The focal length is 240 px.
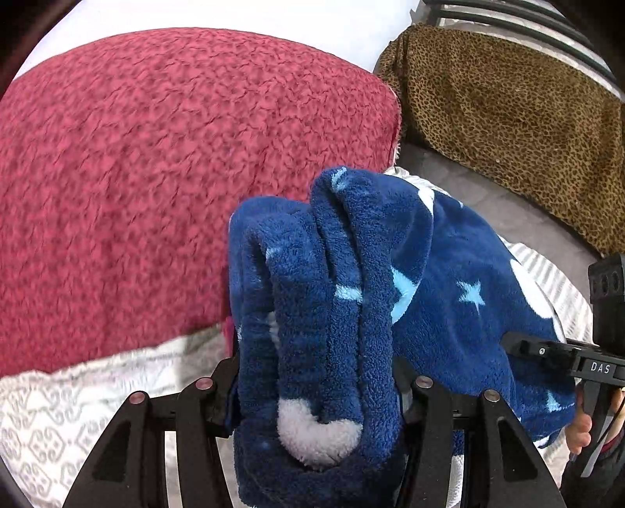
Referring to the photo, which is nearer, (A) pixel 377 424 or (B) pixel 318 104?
(A) pixel 377 424

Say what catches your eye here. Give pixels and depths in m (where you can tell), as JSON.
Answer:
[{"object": "red textured blanket", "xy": [156, 156], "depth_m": 0.212}, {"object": "patterned white cover", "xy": [59, 422]}, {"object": "pants", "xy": [344, 297], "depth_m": 0.084}]

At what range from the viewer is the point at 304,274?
82 mm

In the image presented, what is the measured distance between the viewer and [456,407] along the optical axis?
0.209ft

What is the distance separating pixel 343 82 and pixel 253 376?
0.430m

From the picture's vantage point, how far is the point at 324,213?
0.094 m

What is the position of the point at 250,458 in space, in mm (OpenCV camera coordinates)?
(-22, 68, 67)

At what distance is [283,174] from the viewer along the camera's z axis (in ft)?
1.057

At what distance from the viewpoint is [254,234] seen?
0.285 ft

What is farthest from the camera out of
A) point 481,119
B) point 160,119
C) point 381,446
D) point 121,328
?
point 481,119

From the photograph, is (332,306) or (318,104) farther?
(318,104)

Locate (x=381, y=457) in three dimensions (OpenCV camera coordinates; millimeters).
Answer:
(23, 62, 60)

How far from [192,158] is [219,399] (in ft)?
0.881

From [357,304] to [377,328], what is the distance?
0.011 metres

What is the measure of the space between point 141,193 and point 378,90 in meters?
0.447

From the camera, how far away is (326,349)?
77 millimetres

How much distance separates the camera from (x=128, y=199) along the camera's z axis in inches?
8.33

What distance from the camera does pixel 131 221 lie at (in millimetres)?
225
